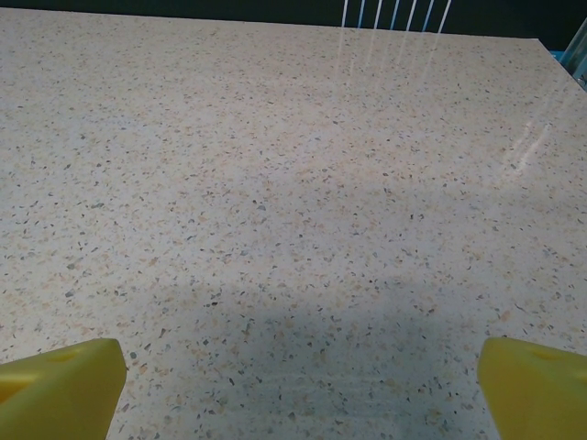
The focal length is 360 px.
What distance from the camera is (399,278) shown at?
19.8 centimetres

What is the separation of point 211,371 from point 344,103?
0.236 metres

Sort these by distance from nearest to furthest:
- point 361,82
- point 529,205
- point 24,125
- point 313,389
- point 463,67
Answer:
point 313,389 → point 529,205 → point 24,125 → point 361,82 → point 463,67

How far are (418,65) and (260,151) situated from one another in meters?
0.205

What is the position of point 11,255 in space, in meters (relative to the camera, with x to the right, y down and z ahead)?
(-0.156, 0.017, 0.196)

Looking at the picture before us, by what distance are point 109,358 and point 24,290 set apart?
0.440 ft

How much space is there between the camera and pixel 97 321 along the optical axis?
175 millimetres

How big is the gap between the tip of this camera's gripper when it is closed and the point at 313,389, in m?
0.078

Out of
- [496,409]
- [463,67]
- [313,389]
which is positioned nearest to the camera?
[496,409]

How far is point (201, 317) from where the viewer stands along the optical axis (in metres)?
0.179

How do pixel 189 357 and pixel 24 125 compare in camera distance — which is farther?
pixel 24 125

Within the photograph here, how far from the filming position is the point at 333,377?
163 mm

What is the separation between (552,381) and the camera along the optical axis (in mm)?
68

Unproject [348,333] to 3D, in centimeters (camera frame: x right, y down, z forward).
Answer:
(2.7, 5.4, 17.7)

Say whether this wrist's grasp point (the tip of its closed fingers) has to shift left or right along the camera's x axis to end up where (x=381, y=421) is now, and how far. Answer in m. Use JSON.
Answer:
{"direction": "right", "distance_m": 0.036}

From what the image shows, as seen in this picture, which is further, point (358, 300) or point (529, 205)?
point (529, 205)

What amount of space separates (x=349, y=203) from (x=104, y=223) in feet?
0.495

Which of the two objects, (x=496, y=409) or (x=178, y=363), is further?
(x=178, y=363)

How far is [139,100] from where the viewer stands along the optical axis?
0.294 m

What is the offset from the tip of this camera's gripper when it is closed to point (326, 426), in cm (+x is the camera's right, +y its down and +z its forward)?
(1.2, 5.1, 5.7)

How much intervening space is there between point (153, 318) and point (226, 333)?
3.7cm

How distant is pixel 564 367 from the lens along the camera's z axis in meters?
0.072

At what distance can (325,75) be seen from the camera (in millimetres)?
333

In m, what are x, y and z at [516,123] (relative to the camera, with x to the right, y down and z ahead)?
(0.187, -0.085, 0.300)

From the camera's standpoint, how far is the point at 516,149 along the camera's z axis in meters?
0.277

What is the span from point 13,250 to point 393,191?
231mm

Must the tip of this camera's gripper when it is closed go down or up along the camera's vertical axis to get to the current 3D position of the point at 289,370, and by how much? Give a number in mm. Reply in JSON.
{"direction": "down", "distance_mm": 33}
